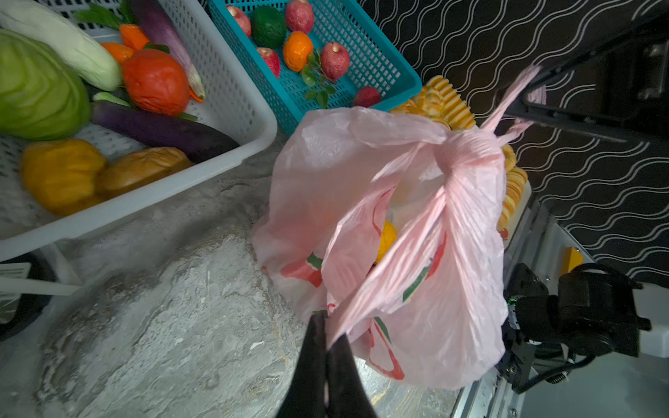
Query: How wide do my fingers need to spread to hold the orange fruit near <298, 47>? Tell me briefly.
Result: Roughly 4.4 cm.
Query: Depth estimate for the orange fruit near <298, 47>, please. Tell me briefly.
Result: 41.8 cm or so.
